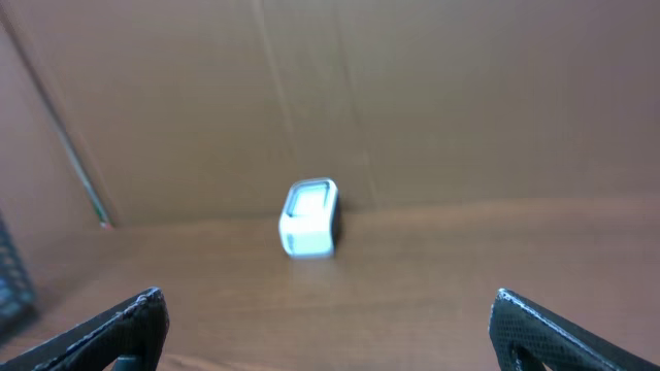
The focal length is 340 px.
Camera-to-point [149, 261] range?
0.703 metres
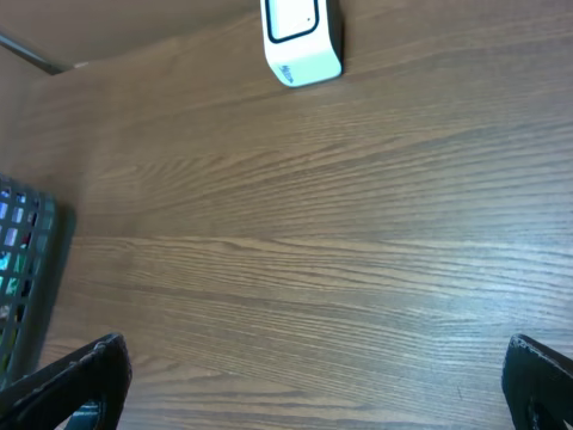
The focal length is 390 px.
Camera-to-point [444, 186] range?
0.389 metres
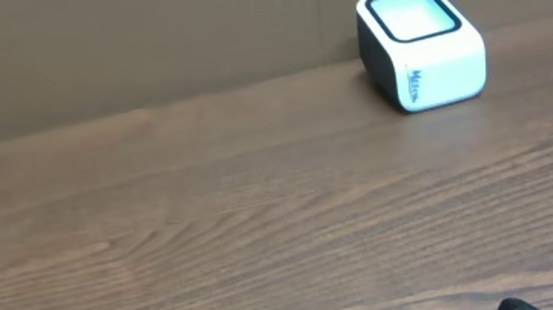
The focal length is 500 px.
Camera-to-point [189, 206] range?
0.421 metres
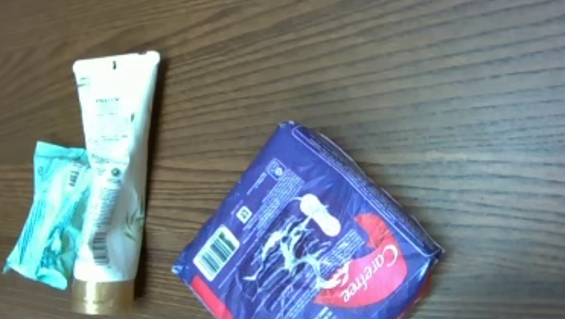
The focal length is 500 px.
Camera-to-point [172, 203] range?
0.397 metres
